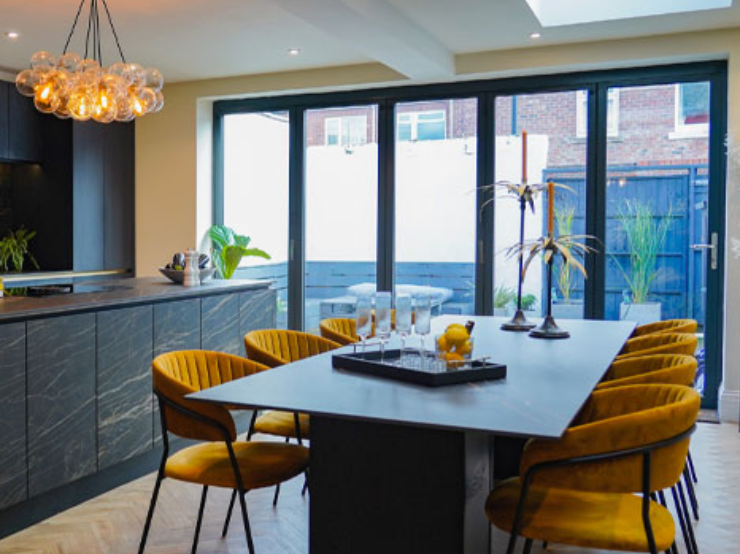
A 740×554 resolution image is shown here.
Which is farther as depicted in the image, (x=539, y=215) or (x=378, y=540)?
(x=539, y=215)

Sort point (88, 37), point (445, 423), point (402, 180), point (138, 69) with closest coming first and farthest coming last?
1. point (445, 423)
2. point (138, 69)
3. point (88, 37)
4. point (402, 180)

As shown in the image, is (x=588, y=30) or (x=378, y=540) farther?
(x=588, y=30)

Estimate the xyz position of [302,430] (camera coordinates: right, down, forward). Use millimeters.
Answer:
(-282, 643, 3441)

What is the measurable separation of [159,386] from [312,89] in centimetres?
473

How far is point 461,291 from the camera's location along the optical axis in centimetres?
686

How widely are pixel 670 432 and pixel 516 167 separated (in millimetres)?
4687

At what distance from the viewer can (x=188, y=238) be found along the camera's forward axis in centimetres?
745

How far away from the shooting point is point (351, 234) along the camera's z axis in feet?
23.7

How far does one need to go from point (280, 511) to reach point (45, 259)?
14.9ft

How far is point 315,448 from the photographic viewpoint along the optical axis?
98.5 inches

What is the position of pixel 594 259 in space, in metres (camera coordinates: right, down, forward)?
(1.70, -0.13, 6.42)

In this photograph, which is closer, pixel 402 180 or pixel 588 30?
pixel 588 30

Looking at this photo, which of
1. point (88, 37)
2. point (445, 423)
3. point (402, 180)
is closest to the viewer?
point (445, 423)

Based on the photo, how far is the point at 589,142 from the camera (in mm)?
6427

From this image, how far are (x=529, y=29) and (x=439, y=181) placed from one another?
159cm

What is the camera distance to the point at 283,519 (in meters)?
3.63

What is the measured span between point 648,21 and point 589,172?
1256 millimetres

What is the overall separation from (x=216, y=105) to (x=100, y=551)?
5119 mm

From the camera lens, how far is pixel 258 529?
138 inches

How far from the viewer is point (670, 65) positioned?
618 cm

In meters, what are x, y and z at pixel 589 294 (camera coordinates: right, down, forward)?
(1.67, 0.14, 6.43)

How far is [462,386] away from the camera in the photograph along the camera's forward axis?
8.58 feet
